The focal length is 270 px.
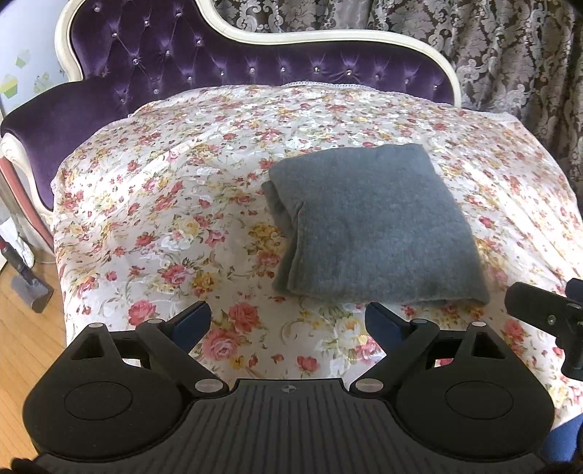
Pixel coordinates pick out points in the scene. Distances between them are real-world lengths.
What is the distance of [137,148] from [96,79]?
1.211 feet

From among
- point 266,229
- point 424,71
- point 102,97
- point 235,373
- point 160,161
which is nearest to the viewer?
point 235,373

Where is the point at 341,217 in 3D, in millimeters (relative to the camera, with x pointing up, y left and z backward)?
(21, -45, -218)

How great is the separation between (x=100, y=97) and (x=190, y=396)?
0.77 meters

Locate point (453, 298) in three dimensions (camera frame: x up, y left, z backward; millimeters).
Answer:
(-42, -129, -179)

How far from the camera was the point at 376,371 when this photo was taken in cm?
6.6

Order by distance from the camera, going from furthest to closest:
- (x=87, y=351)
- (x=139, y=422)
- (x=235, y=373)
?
(x=235, y=373) → (x=87, y=351) → (x=139, y=422)

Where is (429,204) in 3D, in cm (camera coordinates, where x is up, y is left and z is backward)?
(3.7, -13.6, -23.3)

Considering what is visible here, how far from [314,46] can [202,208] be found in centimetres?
61.9

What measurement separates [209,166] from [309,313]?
0.26 m

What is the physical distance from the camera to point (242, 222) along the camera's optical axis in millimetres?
284

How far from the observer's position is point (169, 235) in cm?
26.0

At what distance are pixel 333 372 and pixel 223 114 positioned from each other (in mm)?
507

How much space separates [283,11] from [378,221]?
0.77 m

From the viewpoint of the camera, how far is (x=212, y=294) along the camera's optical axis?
0.703ft

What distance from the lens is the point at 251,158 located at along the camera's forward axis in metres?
0.38

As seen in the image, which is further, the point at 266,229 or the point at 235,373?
the point at 266,229

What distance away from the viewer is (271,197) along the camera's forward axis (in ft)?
1.00

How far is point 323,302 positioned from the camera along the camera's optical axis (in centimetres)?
20.9

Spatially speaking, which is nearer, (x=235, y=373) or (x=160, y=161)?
(x=235, y=373)

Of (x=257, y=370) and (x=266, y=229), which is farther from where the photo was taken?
(x=266, y=229)

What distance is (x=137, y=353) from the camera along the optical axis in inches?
3.18

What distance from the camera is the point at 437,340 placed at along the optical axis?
0.08 metres
